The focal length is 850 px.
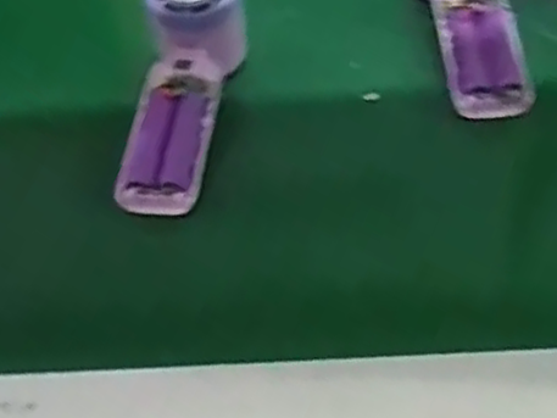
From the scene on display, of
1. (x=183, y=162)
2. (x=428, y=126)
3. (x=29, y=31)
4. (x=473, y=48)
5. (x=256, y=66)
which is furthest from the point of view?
(x=256, y=66)

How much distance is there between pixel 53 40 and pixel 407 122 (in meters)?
0.302

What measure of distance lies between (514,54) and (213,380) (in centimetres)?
27.4

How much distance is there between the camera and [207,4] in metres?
0.521

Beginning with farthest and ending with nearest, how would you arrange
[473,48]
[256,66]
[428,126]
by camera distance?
[256,66] > [428,126] > [473,48]

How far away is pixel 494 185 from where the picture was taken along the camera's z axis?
23.55 inches

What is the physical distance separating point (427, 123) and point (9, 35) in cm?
33.3

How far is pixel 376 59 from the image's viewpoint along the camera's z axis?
2.720 ft

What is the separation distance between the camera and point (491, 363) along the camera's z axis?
404mm

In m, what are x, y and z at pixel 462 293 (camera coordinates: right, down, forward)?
(0.132, 0.060, 0.610)

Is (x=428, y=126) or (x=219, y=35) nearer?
(x=219, y=35)

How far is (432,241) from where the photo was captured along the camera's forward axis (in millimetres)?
614

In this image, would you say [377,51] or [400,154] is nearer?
[400,154]

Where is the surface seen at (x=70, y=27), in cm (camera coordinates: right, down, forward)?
(-17.0, -14.7, 70.5)

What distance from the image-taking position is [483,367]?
0.401 m

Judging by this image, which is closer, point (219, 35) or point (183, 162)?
point (183, 162)

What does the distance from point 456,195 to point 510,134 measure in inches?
2.15

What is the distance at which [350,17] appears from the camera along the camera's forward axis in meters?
0.816

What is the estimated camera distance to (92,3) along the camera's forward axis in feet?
2.341

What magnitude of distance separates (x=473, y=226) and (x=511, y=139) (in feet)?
0.212

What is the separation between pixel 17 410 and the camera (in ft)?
1.246

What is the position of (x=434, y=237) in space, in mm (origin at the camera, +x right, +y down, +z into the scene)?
(112, 20, 614)

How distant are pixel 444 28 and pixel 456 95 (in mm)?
54
